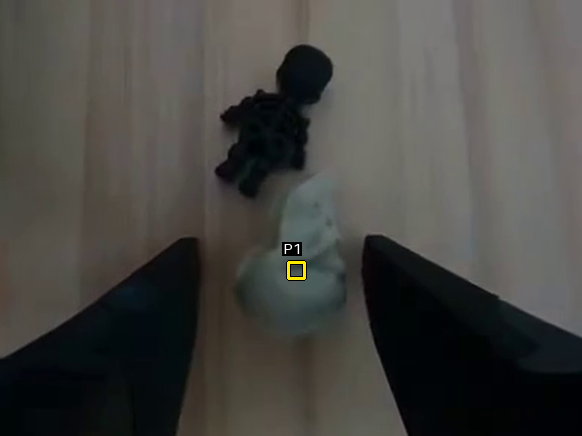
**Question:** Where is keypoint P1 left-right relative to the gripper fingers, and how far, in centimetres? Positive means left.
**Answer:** -0.2

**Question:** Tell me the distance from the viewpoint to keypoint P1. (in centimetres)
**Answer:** 9.4

